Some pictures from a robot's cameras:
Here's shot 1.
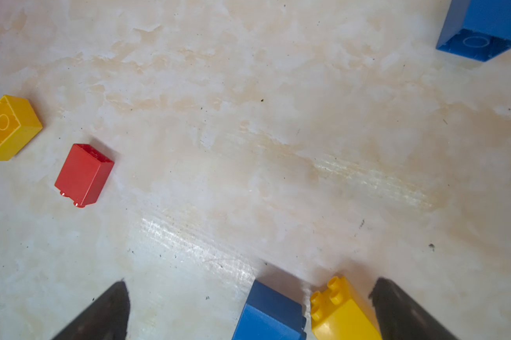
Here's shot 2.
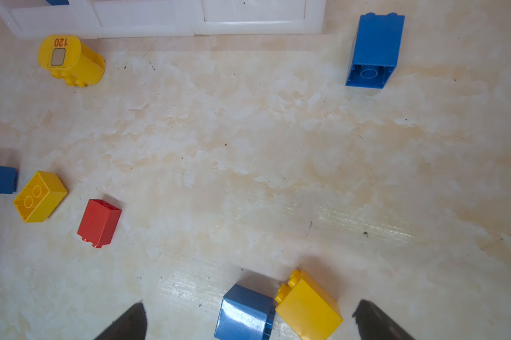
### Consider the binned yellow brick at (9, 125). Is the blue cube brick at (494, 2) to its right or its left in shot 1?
right

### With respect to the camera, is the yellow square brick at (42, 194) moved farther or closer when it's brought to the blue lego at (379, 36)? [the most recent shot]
closer

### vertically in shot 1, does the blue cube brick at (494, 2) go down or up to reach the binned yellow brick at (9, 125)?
down

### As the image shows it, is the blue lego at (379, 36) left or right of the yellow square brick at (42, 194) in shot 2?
right

